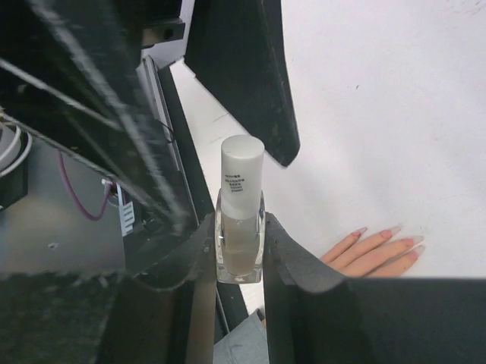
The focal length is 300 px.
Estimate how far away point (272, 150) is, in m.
0.13
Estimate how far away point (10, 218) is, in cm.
61.8
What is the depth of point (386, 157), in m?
0.38
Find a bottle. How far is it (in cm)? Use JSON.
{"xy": [240, 206], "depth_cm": 11.2}
